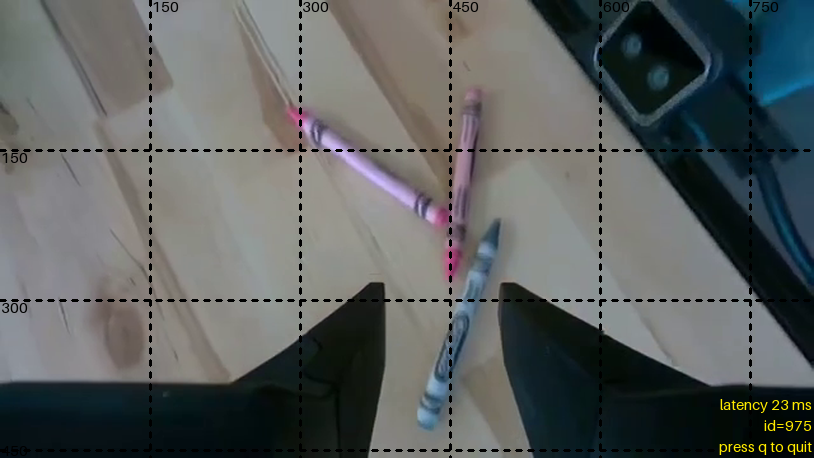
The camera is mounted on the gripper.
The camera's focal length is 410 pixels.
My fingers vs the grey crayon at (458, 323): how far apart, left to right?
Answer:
0.011 meters to the right
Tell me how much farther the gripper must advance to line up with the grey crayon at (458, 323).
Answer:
Roughly 0.056 meters
